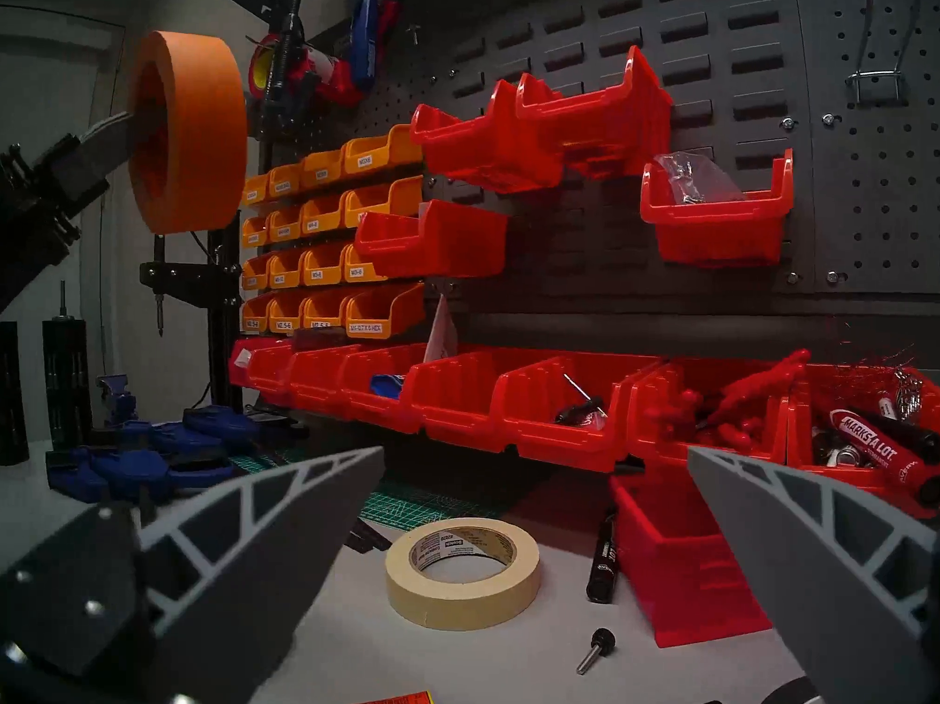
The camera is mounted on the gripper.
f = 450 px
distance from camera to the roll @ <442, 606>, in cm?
That's 27.7 centimetres.
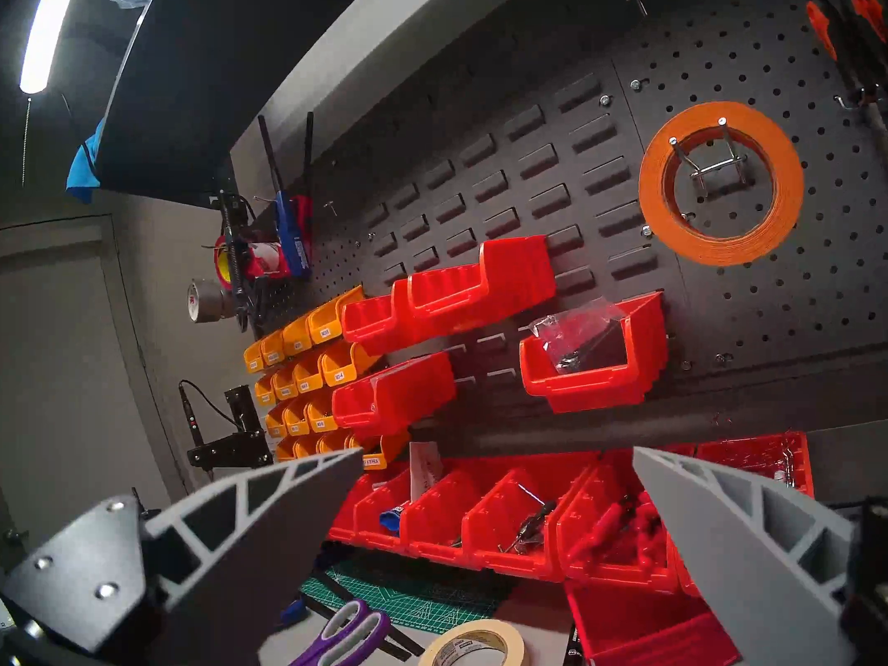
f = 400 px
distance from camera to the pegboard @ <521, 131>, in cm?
That's 47.4 centimetres.
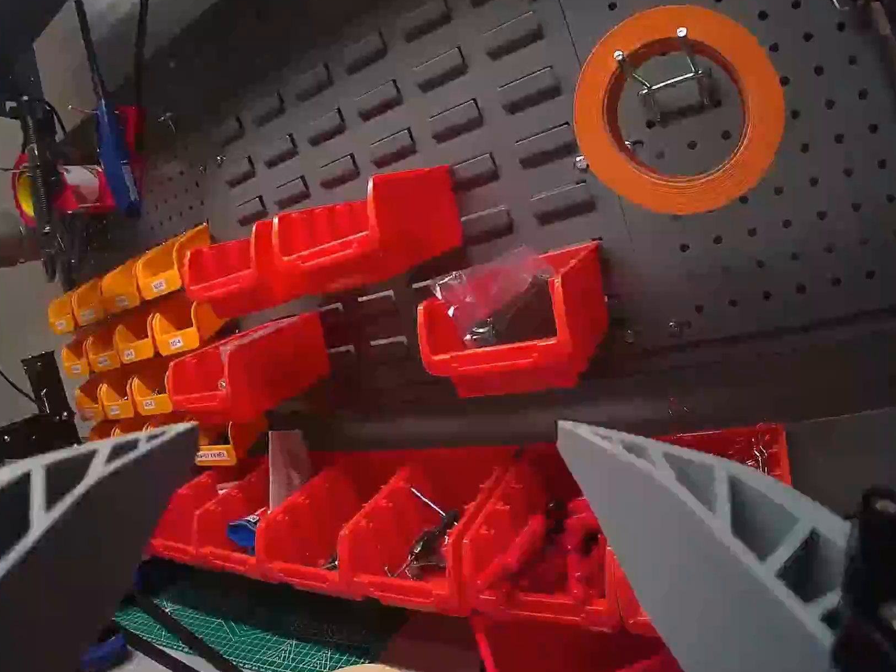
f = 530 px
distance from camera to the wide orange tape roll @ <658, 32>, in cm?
That's 27.4 centimetres.
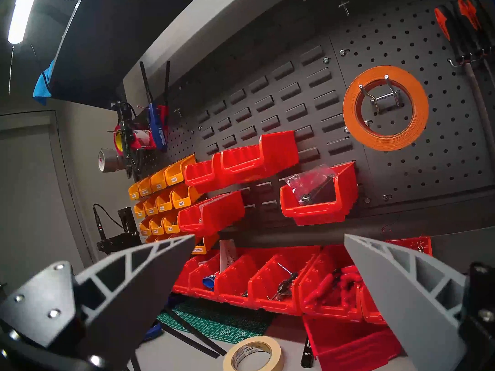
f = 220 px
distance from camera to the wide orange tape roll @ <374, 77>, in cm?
That's 28.5 centimetres.
